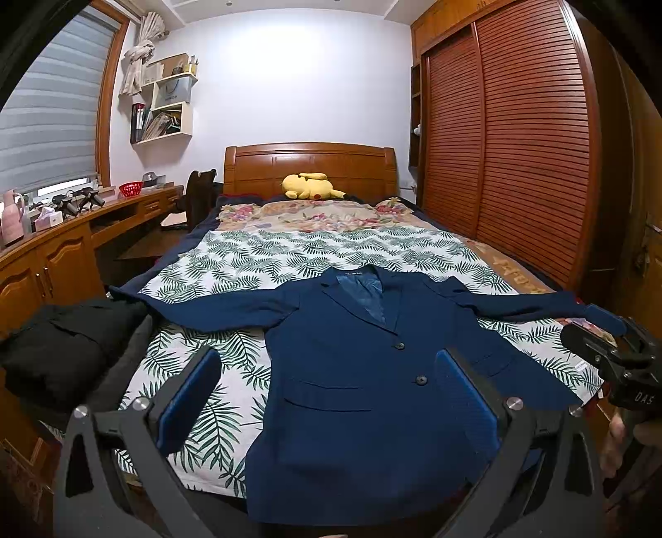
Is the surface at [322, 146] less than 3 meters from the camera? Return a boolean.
True
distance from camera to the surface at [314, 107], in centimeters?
182.5 centimeters.
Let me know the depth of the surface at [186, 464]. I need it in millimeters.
208 millimeters.
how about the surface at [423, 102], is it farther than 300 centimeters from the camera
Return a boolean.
False
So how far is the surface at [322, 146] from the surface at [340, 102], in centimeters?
45.5 centimeters.
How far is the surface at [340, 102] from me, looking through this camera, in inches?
72.0 inches.
